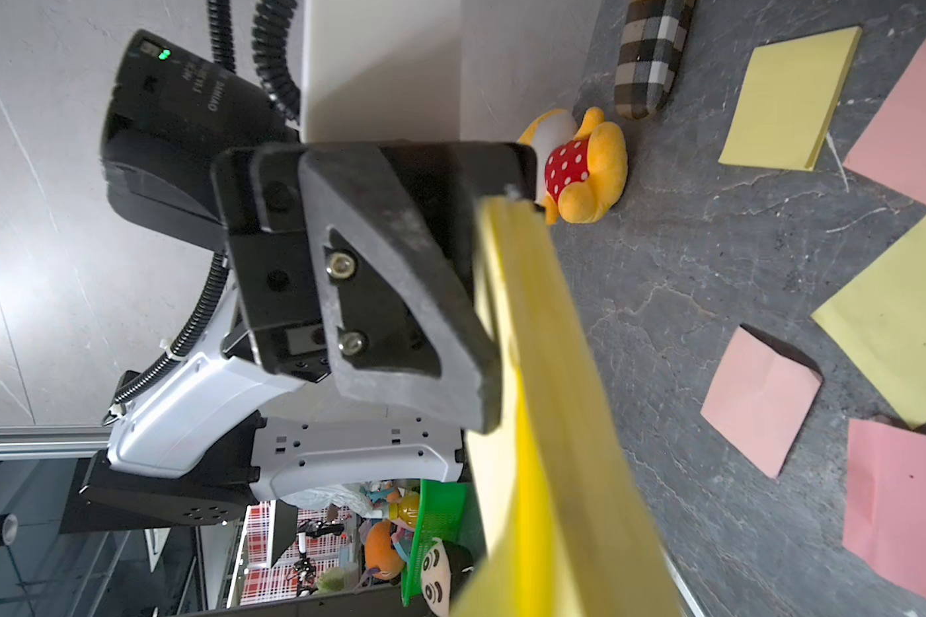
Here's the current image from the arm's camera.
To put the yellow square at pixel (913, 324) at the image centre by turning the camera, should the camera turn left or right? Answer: right
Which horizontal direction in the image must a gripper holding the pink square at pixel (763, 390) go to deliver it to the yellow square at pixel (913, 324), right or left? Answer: right
